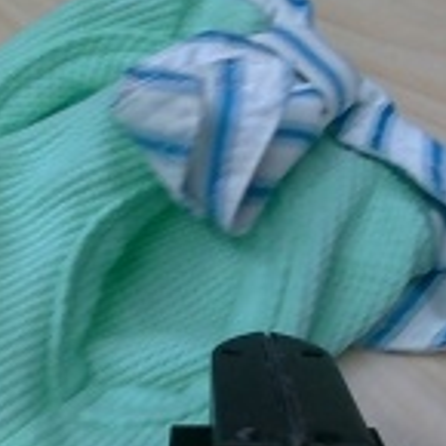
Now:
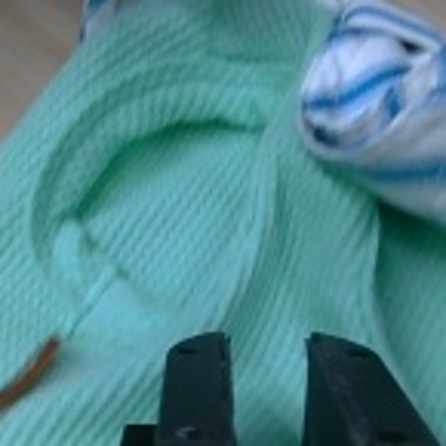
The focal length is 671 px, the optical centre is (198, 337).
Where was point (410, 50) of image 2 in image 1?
moved
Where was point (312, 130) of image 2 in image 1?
moved
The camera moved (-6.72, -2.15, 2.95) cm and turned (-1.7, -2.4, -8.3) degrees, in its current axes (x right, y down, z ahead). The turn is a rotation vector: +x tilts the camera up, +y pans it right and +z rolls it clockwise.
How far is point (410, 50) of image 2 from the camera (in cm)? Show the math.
Match in image 1: it moved, so can't triangulate
Estimated depth ~ 13.7 cm
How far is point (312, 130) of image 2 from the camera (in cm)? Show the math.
Match in image 1: it moved, so can't triangulate
Estimated depth ~ 12.8 cm
